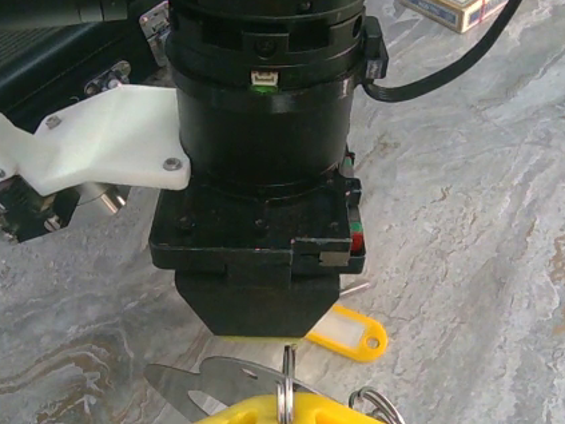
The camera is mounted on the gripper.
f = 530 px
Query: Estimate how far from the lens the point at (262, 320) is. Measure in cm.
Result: 20.0
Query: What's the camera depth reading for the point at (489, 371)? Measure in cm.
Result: 22.8
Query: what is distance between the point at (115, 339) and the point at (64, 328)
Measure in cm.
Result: 3.1
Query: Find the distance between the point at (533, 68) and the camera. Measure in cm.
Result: 33.1
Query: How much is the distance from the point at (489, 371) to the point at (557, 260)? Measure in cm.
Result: 6.8
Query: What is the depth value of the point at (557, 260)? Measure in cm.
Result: 25.3
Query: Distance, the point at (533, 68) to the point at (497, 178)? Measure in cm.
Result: 9.3
